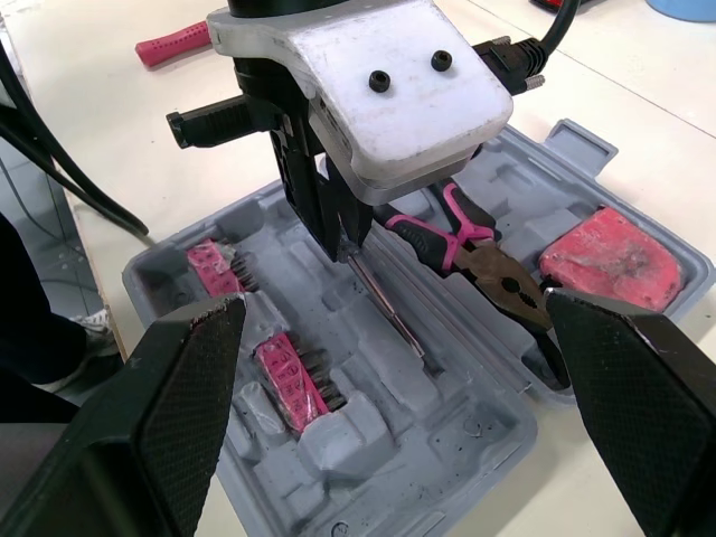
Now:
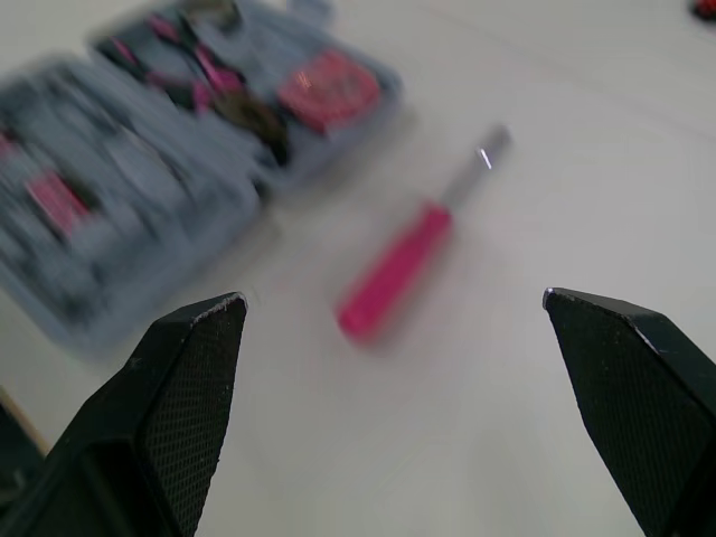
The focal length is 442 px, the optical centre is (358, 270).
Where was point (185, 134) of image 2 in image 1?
[436, 309]
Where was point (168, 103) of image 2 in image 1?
[414, 259]
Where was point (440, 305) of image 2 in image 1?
out of view
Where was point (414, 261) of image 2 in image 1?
out of view
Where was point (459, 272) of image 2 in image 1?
out of view
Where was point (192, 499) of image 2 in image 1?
on the gripper
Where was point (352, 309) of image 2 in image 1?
out of view
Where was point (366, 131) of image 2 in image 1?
hidden
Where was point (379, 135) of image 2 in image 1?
hidden
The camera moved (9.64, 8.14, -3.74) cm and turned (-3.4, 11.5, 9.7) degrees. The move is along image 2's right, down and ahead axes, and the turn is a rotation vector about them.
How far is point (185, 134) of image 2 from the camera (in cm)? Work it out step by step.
In image 1: (436, 309)
Lens distortion: small
Without the rotation = (436, 309) rotated by (3.4, -11.5, -9.7) degrees = (350, 276)
Shift in x = 350 - 185 = 165 px
Pixels from centre = 350 - 358 = -8 px
Depth = (focal length * move right - pixels from centre * move ahead) / shift = (442 * 9.64 - (-8) * (-3.74)) / 165 = (4260.88 - 29.92) / 165 = 4230.96 / 165 = 25.6 cm
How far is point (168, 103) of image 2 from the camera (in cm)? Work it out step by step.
In image 1: (414, 259)
Lens distortion: small
Without the rotation = (414, 259) rotated by (3.4, -11.5, -9.7) degrees = (320, 231)
Shift in x = 320 - 168 = 152 px
Pixels from centre = 320 - 358 = -38 px
Depth = (focal length * move right - pixels from centre * move ahead) / shift = (442 * 9.64 - (-38) * (-3.74)) / 152 = (4260.88 - 142.12) / 152 = 4118.76 / 152 = 27.1 cm
